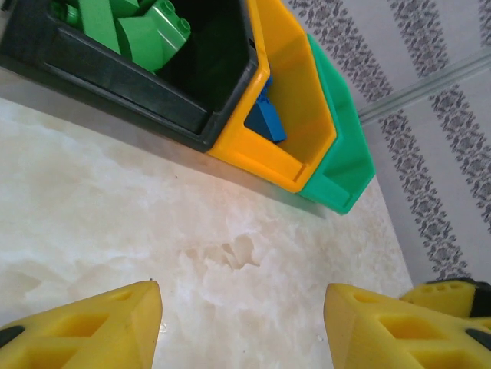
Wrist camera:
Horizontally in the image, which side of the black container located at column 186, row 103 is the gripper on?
Right.
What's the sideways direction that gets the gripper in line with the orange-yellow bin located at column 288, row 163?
Right.
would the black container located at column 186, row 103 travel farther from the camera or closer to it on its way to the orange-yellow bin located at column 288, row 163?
Farther.
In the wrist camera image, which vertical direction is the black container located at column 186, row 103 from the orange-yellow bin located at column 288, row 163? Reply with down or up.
Up.
